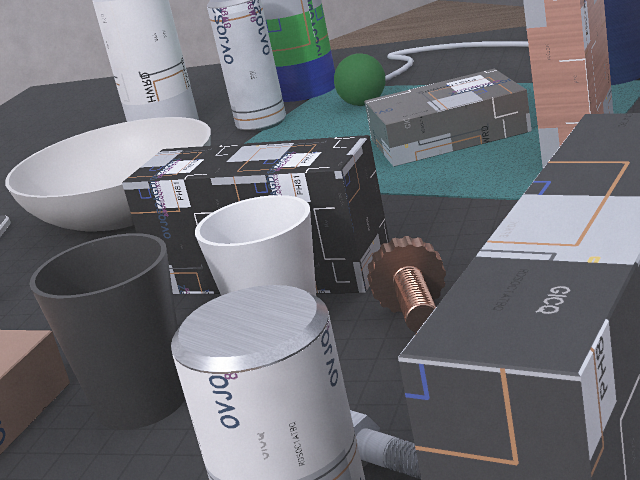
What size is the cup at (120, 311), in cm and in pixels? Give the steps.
Real size ≈ 11.3 cm
Endpoints: (86, 242), (171, 413)
Size in pixels = √((171 − 86)² + (413 − 242)²) = 191 px
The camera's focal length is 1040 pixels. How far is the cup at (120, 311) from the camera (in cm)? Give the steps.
Depth = focal length × real size ÷ size in pixels = 1040 × 11.3 ÷ 191 = 61.5 cm
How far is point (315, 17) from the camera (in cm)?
110.4
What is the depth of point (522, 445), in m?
0.316
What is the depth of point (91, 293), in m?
0.551
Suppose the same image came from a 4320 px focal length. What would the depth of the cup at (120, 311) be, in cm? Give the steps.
Depth = focal length × real size ÷ size in pixels = 4320 × 11.3 ÷ 191 = 255.6 cm
